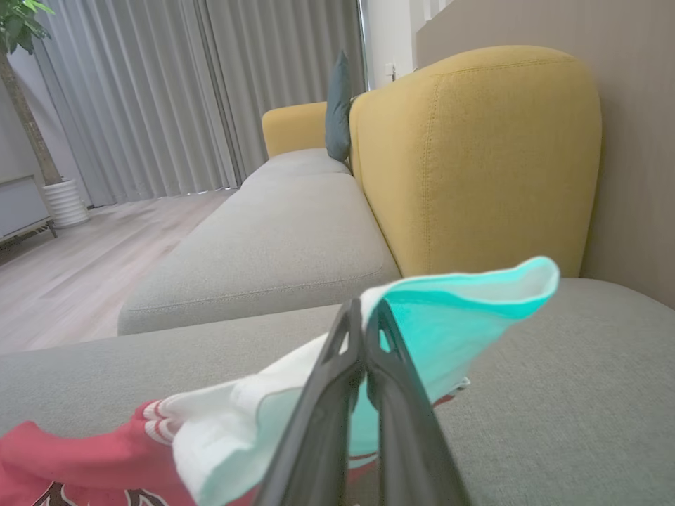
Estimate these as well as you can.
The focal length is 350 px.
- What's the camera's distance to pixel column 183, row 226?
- About 257.3 centimeters
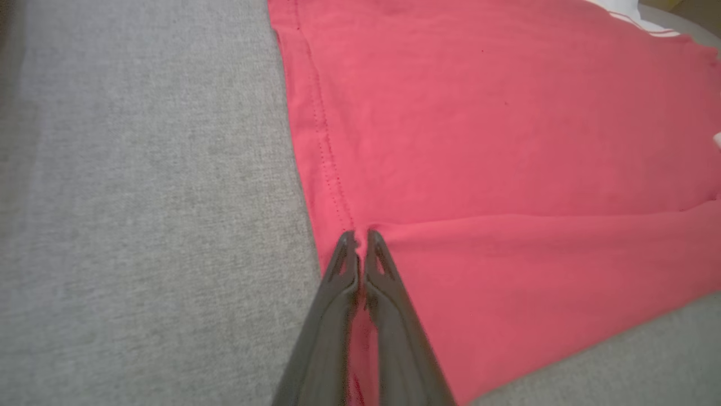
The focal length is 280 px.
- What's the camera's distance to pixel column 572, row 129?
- About 17.0 centimeters
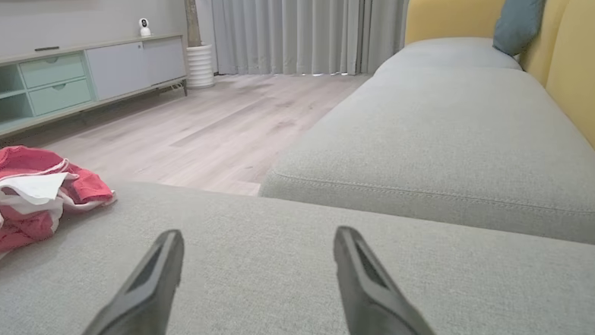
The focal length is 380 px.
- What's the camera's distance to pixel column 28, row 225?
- About 38.3 centimeters
